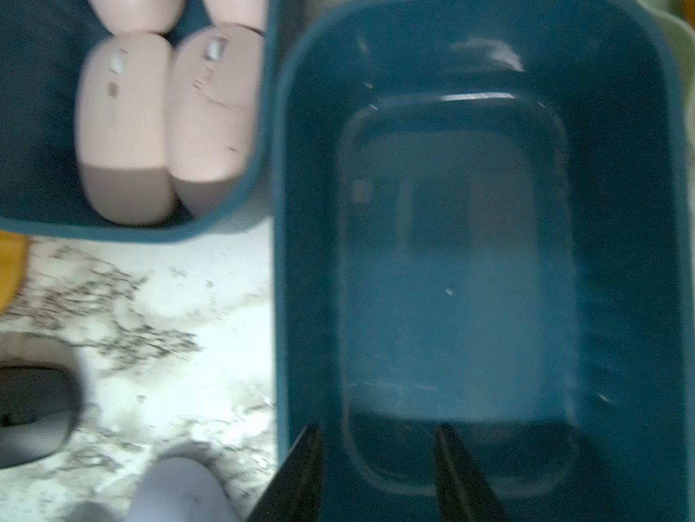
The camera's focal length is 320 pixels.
the black mouse at pixel (6, 409) depth value: 184 millimetres
the black mouse at pixel (6, 409) left-right relation to gripper: left
fingertip-to-white mouse at pixel (121, 153) displacement: left: 150 millimetres / up: 59 millimetres / forward: 127 millimetres
